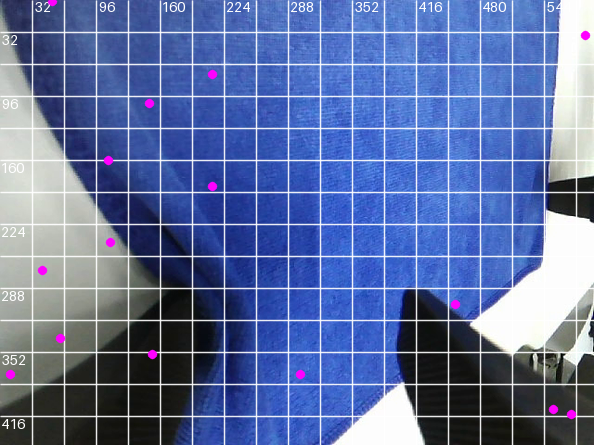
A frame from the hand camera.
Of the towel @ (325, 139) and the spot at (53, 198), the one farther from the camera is the towel @ (325, 139).
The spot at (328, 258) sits 6.5 inches from the camera.
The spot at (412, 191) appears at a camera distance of 7.9 inches.
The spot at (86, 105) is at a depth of 3.9 inches.
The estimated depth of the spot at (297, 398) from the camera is 6.4 inches.
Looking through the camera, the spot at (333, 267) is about 6.6 inches away.
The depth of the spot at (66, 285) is 4.0 inches.
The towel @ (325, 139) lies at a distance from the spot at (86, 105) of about 3.1 inches.
